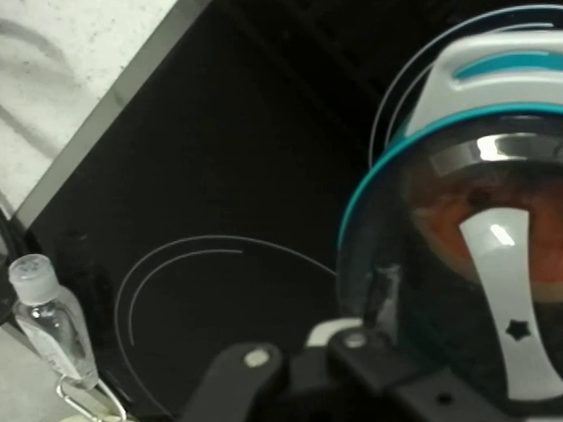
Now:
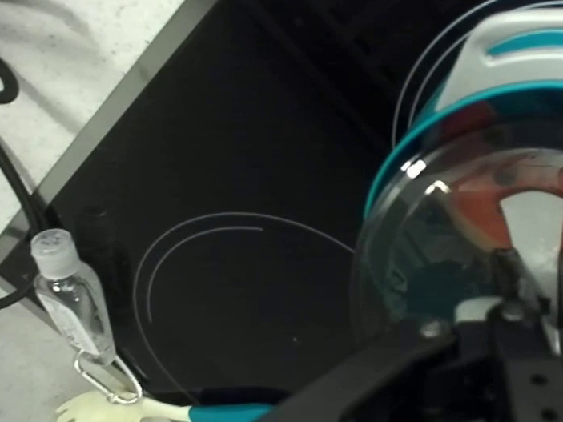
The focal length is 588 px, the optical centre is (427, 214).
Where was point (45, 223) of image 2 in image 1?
[24, 248]
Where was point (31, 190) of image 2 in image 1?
[9, 216]
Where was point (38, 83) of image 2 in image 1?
[14, 109]
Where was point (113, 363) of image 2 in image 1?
[96, 387]
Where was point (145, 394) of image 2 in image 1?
[129, 417]
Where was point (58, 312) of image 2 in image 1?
[38, 338]
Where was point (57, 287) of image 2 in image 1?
[36, 312]
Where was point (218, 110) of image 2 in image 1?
[194, 134]
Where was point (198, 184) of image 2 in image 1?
[176, 208]
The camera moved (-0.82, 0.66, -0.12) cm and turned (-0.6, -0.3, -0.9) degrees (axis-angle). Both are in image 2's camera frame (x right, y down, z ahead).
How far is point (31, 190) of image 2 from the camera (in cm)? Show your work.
Same point in image 1: (9, 216)
Lens distortion: small
With the camera's turn undone = (9, 216) rotated by (0.6, 0.3, 0.9) degrees = (14, 203)
Shift in x = 14 − 31 = -17 px
Pixels from centre = 14 − 427 = -413 px
Depth = (focal length × move right − pixels from centre × move ahead) ÷ shift = (588 × (-0.82) − (-413) × (-0.12)) ÷ (-17) = (-482.16 − 49.56) ÷ (-17) = -531.72 ÷ (-17) = 31.3 cm
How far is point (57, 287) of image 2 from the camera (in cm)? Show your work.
Same point in image 1: (36, 312)
Lens distortion: small
With the camera's turn undone = (36, 312) rotated by (0.6, 0.3, 0.9) degrees = (40, 299)
Shift in x = 40 − 57 = -17 px
Pixels from centre = 40 − 427 = -387 px
Depth = (focal length × move right − pixels from centre × move ahead) ÷ shift = (588 × (-0.82) − (-387) × (-0.12)) ÷ (-17) = (-482.16 − 46.44) ÷ (-17) = -528.6 ÷ (-17) = 31.1 cm
